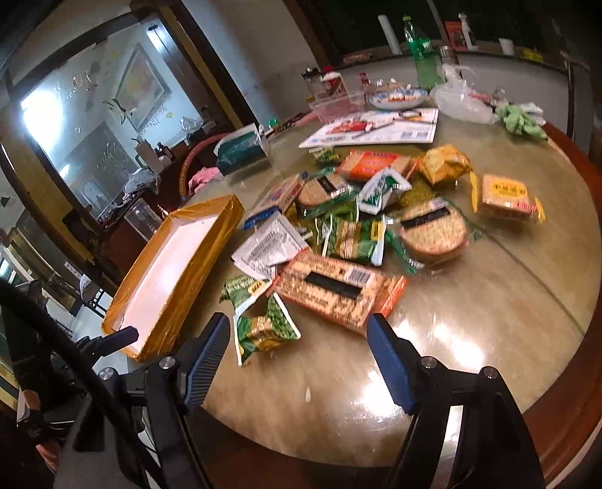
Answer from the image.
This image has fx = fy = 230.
Question: Given the long orange cracker pack at (338,290) and pixel (269,132), return the one farther from the camera. Reply in plain English.
Answer: Pixel (269,132) is deeper.

Question: Can you tell how far pixel (243,435) is from the camera? No need to be exact. Reply in plain English.
Answer: 18 centimetres from the camera.

Question: Find the depth of the white floor at (169,271). No need to be exact. Reply in plain English.
Answer: It's 38 centimetres away.

Question: the camera and pixel (238,84) less than 370 centimetres apart?
Answer: yep

Question: Who's farther from the camera here, pixel (245,248) or pixel (240,339)? Reply in plain English.
Answer: Pixel (245,248) lies farther out.

Question: What is the distance between the camera and pixel (264,333)? No need to be exact. Reply in plain English.
Answer: Its depth is about 20 centimetres.

Question: Pixel (243,435) is how far from the white floor at (169,271)? No need to be exact. Reply in plain English.
Answer: About 32 centimetres apart.

